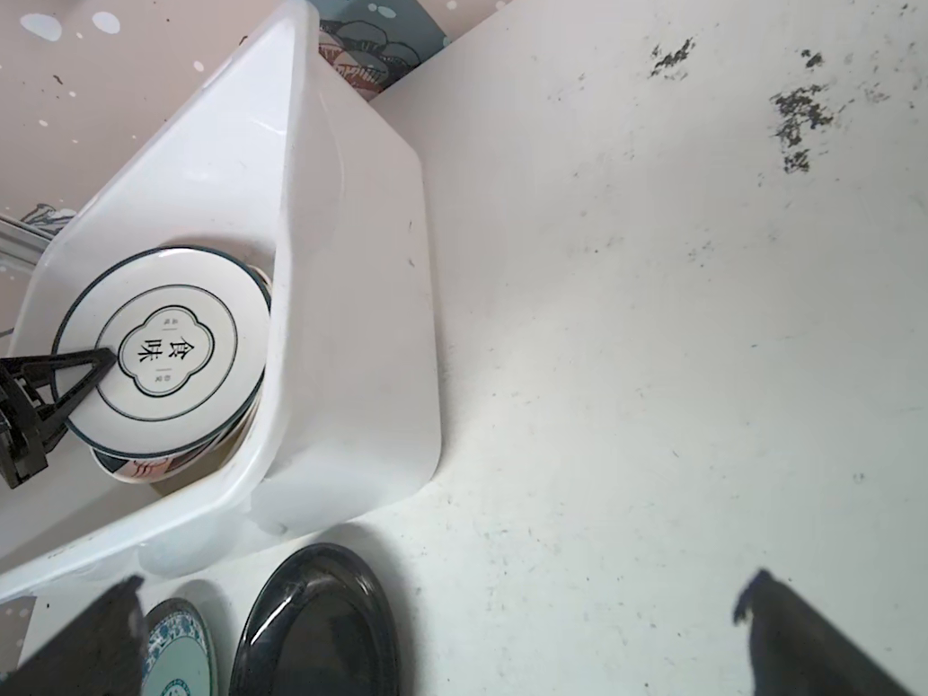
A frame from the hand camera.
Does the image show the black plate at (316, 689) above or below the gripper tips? Below
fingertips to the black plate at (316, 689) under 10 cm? No
